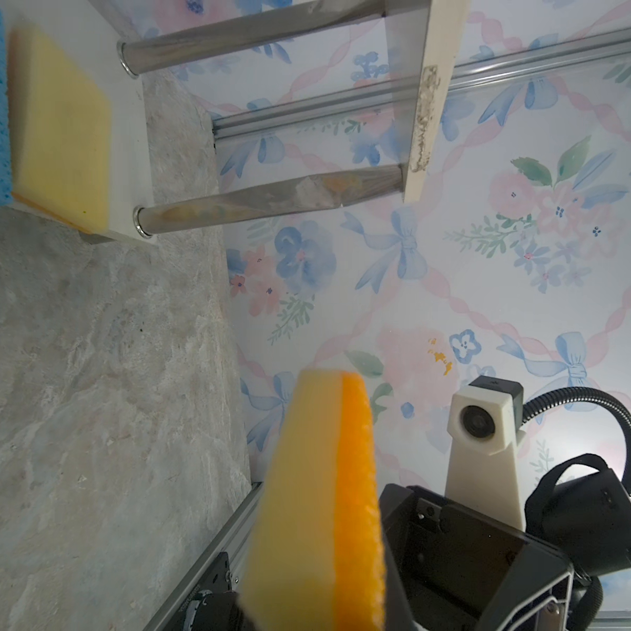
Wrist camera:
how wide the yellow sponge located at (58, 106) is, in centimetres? 8 cm.
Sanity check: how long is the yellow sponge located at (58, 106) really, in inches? 5 in.
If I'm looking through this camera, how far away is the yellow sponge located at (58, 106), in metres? 0.25 m.
